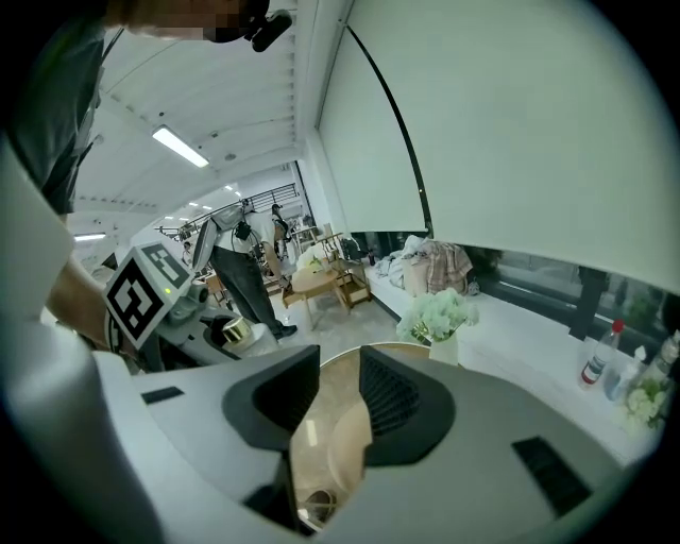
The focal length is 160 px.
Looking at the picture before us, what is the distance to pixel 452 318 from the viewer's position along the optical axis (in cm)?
25.5

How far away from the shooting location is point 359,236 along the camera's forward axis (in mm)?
2397

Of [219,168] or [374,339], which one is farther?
[219,168]

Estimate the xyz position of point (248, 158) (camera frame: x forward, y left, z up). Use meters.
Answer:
(2.888, 2.077, 2.460)

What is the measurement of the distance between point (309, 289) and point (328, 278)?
0.235 metres

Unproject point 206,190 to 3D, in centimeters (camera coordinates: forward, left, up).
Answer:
(289.3, 315.1, 182.5)

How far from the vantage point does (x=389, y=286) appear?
1.280 m

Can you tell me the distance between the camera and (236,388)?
1.90 inches

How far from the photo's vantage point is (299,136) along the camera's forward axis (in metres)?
2.570

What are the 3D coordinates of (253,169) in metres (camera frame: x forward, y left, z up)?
(3.025, 1.973, 2.238)

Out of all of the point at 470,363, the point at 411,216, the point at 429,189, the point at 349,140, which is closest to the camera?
the point at 470,363

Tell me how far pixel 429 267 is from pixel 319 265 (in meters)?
1.514

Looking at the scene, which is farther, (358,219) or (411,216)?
(358,219)

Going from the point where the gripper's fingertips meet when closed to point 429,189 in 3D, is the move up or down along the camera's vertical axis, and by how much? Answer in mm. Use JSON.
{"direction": "up", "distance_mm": 506}

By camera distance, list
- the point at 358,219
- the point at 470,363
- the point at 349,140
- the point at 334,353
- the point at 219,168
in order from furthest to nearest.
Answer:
the point at 219,168
the point at 358,219
the point at 349,140
the point at 334,353
the point at 470,363

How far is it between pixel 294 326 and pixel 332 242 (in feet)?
3.506

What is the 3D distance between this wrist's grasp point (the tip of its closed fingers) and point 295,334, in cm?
178.8

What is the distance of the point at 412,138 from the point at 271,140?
3.144m

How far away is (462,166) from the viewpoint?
0.545 m

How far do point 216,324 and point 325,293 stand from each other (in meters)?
2.333

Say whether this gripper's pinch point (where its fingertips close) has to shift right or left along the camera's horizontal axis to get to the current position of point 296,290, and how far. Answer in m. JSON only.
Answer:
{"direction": "left", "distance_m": 0.445}

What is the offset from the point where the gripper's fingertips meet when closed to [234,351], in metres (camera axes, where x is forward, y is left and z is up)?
(0.029, 0.102, -0.032)

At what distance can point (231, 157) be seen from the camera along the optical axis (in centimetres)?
205.2

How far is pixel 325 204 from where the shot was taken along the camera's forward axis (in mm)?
2632

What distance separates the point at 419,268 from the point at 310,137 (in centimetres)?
278.6

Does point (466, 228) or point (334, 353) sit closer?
point (466, 228)

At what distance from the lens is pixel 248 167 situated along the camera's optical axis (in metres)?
2.972
